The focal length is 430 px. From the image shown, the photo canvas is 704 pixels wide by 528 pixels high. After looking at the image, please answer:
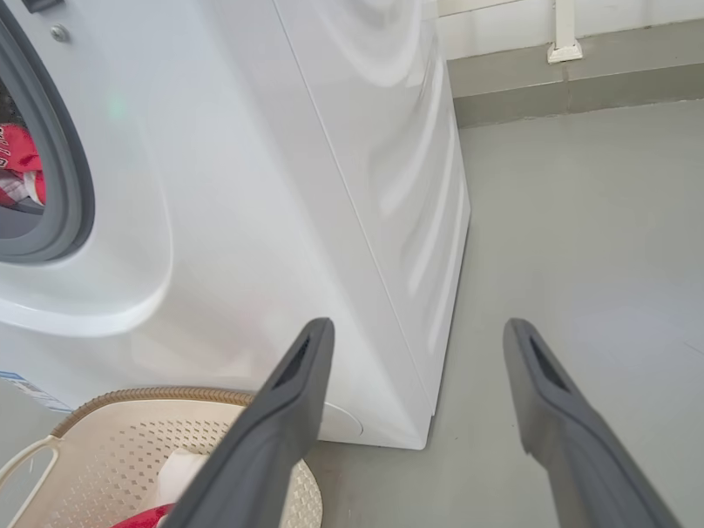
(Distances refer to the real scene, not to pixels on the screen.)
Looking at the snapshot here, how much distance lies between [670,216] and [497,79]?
1.591 feet

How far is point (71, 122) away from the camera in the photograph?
261mm

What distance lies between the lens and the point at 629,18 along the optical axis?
0.87 meters

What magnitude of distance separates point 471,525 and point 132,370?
361 millimetres

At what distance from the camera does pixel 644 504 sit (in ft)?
0.18

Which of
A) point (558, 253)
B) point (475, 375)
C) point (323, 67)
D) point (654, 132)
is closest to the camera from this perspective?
point (323, 67)

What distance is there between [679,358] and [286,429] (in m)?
0.50

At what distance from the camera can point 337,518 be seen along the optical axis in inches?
16.82

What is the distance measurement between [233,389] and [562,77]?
823mm

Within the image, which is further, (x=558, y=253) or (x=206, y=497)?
(x=558, y=253)

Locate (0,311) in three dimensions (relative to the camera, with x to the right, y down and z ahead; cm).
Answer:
(-34.3, 4.7, 45.1)

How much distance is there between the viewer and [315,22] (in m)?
0.24

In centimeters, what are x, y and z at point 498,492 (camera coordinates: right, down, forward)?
(13.8, 21.7, 38.7)

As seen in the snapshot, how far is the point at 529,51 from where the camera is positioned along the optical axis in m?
0.93

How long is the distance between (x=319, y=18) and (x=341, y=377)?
0.827 ft

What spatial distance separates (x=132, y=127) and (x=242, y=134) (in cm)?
7.7

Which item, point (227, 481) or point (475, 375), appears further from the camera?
point (475, 375)

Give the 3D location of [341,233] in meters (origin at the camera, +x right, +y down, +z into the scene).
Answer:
(-0.006, -0.018, 0.266)

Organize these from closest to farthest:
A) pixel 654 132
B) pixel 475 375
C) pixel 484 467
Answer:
1. pixel 484 467
2. pixel 475 375
3. pixel 654 132

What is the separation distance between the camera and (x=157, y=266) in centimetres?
32.6

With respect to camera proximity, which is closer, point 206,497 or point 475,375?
point 206,497

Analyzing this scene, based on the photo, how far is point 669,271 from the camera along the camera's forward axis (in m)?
0.49

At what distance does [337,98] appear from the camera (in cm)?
26.0
